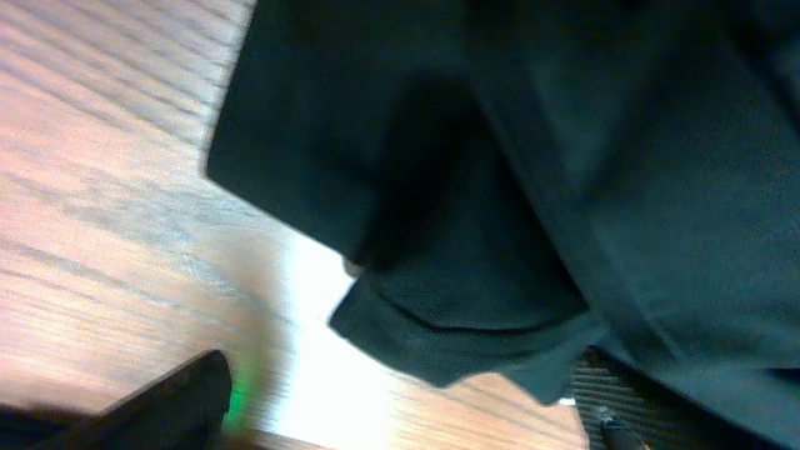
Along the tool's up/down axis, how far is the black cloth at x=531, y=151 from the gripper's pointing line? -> 39 millimeters up.
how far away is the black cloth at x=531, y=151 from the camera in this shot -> Close to 120 millimeters.
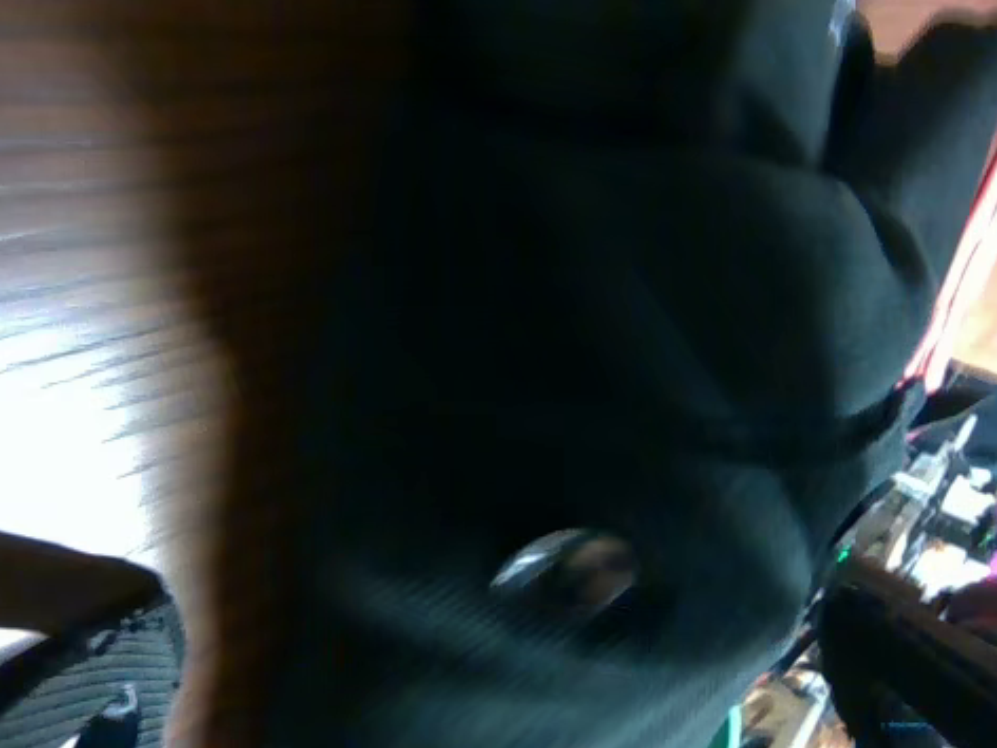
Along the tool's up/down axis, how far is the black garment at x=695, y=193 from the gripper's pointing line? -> 53 millimeters up.
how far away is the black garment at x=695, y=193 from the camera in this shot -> Close to 95 millimeters.
